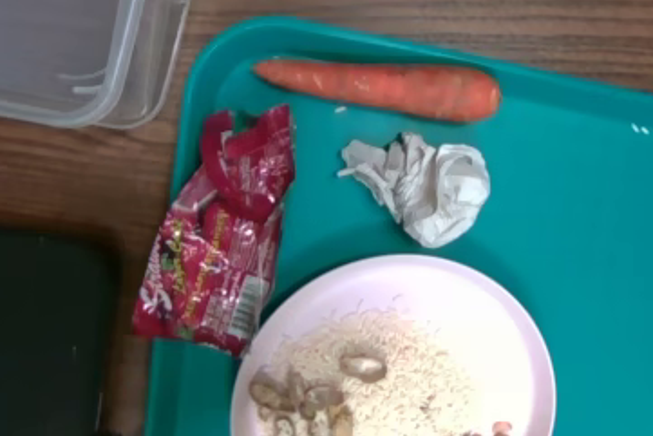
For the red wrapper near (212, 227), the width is 5.6 centimetres.
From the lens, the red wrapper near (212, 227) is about 29.9 centimetres away.
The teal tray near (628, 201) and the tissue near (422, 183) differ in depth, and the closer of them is the tissue.
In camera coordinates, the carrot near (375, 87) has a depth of 30.4 centimetres.
